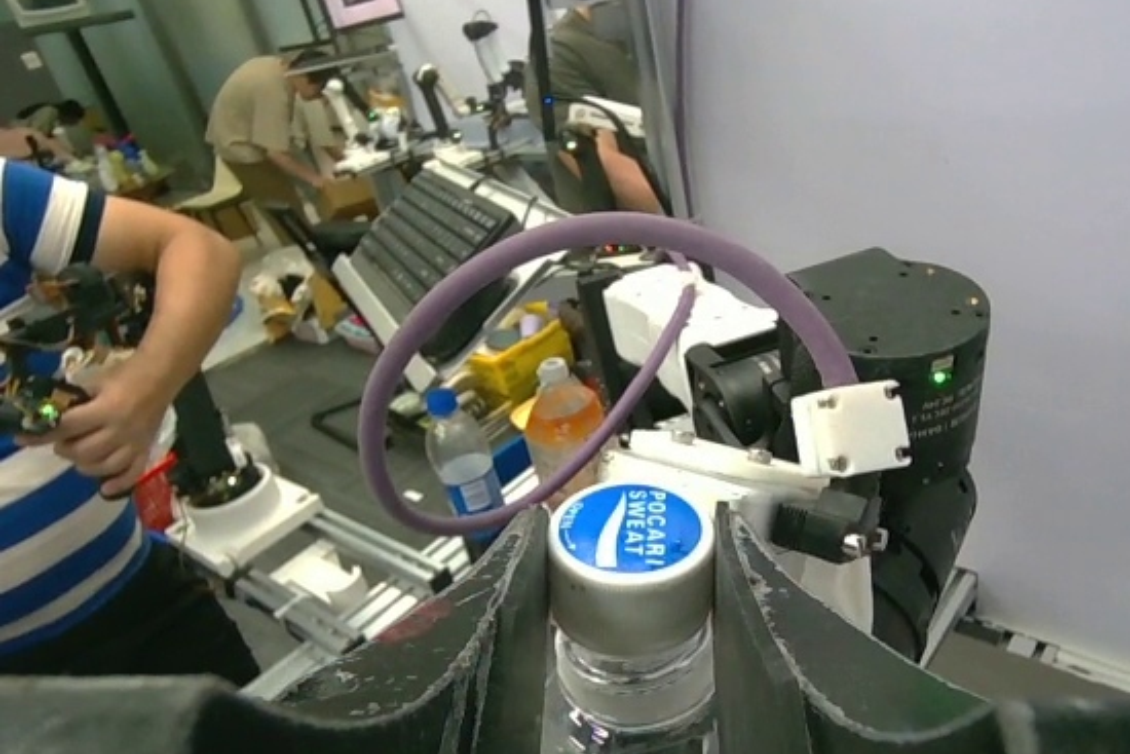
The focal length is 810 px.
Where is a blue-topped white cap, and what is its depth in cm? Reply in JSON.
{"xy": [627, 543], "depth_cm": 13.2}
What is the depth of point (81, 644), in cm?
98.0
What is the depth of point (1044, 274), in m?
0.617
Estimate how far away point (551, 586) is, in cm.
13.5
